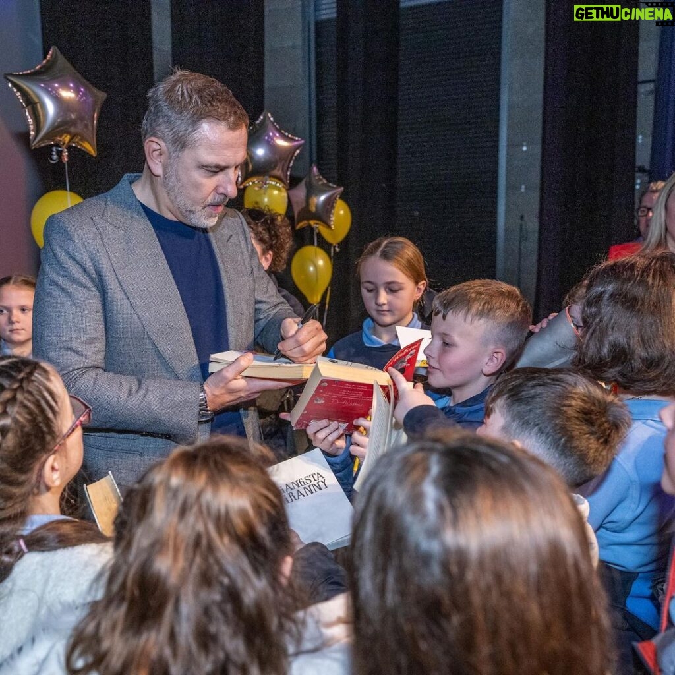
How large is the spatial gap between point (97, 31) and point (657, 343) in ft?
11.2

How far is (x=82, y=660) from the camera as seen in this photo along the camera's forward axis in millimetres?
918

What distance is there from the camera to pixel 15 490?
3.77 ft

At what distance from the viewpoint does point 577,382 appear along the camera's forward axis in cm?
141

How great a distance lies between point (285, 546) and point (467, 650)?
0.31 m

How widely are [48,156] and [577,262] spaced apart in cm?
349

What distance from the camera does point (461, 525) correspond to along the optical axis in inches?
29.3

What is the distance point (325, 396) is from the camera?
60.7 inches

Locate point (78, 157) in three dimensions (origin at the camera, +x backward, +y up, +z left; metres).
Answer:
(-3.83, 0.98, 1.41)

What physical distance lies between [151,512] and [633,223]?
16.1 ft

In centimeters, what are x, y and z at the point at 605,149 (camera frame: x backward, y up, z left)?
(-491, 131, -187)

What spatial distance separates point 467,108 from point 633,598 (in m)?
4.81

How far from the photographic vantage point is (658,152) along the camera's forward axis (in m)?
4.88

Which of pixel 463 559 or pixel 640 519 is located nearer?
pixel 463 559

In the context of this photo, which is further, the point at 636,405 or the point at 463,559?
the point at 636,405

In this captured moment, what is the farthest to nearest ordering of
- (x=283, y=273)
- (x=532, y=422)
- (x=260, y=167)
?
1. (x=283, y=273)
2. (x=260, y=167)
3. (x=532, y=422)

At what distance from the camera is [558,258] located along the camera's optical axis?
16.1 feet

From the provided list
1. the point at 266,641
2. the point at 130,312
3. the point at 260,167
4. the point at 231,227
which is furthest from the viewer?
the point at 260,167

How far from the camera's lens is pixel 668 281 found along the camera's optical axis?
5.33ft

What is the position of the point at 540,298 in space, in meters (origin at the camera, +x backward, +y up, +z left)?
(-4.98, 0.27, -1.44)

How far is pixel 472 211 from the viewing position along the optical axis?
577 centimetres

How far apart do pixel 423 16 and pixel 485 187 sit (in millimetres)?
1504

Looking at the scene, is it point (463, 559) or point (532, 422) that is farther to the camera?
point (532, 422)
